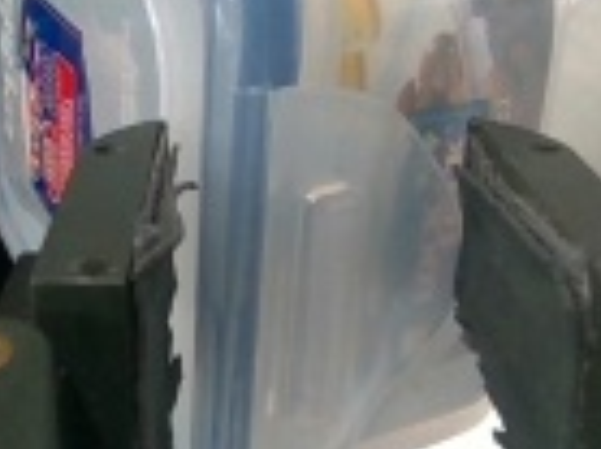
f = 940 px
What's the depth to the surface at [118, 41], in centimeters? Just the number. 13.0
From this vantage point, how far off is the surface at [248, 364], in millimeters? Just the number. 102
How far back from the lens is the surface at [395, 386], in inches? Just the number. 4.9
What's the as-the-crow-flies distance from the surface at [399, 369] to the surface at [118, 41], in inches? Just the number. 2.3
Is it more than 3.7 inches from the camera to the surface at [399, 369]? Yes.
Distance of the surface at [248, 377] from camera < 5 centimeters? No.
